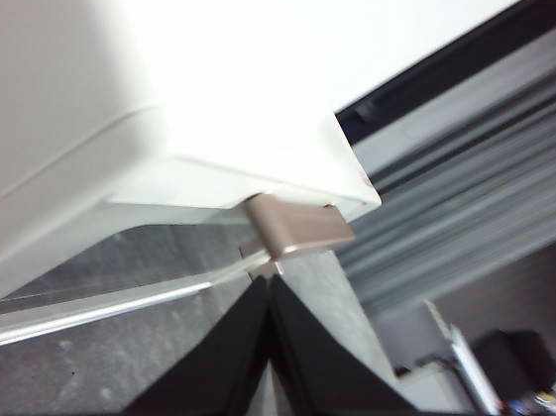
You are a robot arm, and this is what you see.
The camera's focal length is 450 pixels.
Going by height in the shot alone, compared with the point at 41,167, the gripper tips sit lower.
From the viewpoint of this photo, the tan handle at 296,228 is 7.9 in away.
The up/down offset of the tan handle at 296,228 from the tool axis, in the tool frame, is 0.8 in down.
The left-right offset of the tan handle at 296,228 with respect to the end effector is 0.4 in right.
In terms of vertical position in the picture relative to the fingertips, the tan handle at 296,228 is further up.
